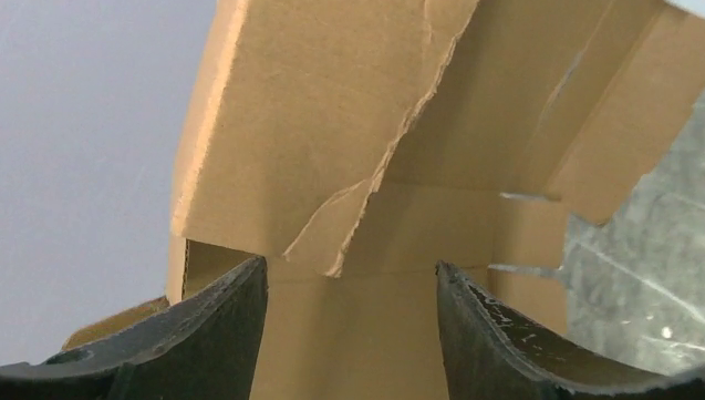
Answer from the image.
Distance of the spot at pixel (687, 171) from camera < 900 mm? Yes
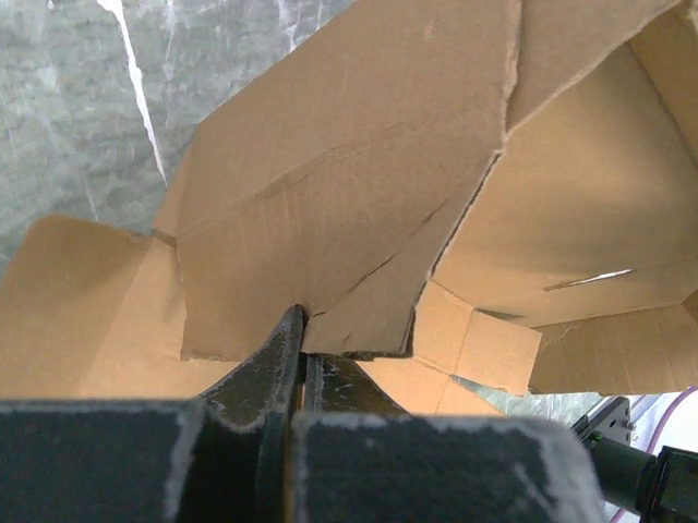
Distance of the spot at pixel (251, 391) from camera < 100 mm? Yes
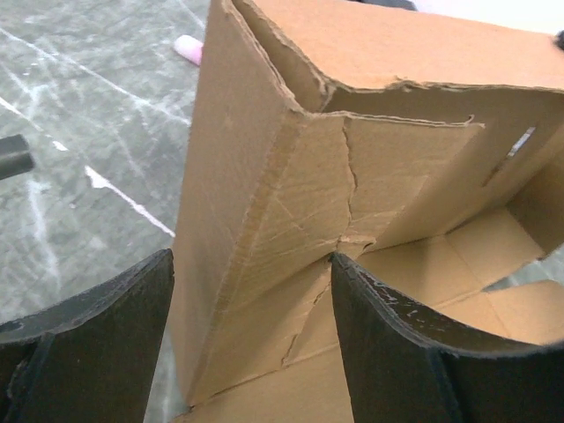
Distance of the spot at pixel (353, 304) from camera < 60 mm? No
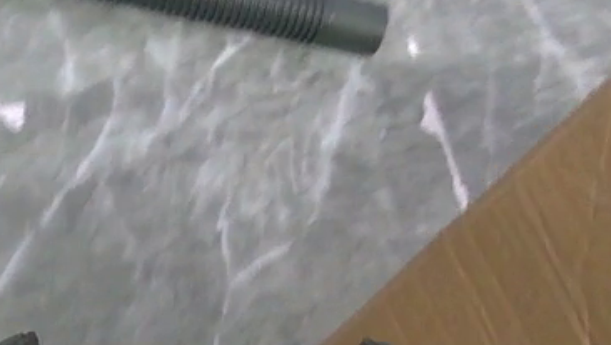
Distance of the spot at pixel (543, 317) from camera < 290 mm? Yes
